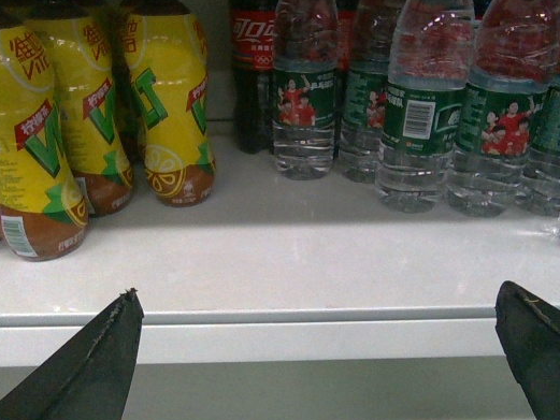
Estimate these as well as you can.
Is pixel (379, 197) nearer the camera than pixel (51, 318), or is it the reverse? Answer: Pixel (51, 318).
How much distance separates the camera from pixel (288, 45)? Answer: 40.2 cm.
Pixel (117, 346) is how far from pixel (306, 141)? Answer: 37.5 cm.
